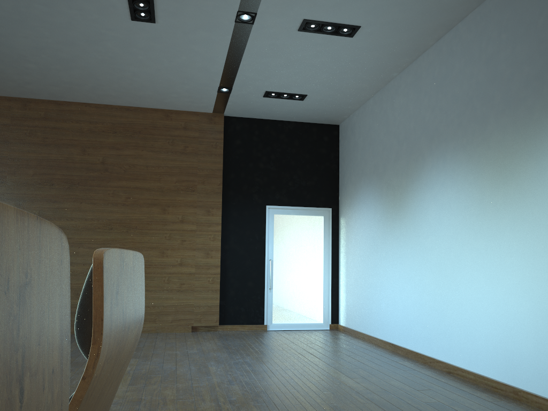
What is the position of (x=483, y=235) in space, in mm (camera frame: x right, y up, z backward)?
(2010, -75, -4548)

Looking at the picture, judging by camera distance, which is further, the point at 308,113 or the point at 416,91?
the point at 308,113

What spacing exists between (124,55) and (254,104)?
233 cm

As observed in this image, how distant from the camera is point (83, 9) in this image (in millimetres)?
4898

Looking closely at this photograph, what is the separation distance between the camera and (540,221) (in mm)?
3845

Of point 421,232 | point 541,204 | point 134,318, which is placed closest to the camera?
point 134,318

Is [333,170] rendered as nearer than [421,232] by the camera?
No

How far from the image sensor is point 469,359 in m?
4.70

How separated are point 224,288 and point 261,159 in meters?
2.33

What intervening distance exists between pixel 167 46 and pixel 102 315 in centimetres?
548

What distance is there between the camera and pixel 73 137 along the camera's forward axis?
7.65m

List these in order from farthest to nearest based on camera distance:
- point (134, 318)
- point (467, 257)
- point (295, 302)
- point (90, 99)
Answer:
point (295, 302)
point (90, 99)
point (467, 257)
point (134, 318)

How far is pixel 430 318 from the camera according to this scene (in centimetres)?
543

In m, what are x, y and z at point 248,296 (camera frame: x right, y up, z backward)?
(-0.44, -1.19, -8.13)

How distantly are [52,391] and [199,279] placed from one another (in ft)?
25.0

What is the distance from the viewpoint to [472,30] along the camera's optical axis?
4.83m

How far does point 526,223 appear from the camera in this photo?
399 cm

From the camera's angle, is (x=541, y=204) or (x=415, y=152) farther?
(x=415, y=152)

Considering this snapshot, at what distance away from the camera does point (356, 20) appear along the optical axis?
5.04 m

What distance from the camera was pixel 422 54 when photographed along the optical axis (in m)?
5.80

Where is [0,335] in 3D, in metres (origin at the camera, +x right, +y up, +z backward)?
(-0.15, -0.06, -0.26)

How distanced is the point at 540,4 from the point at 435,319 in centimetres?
323

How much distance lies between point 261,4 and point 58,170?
14.9 ft
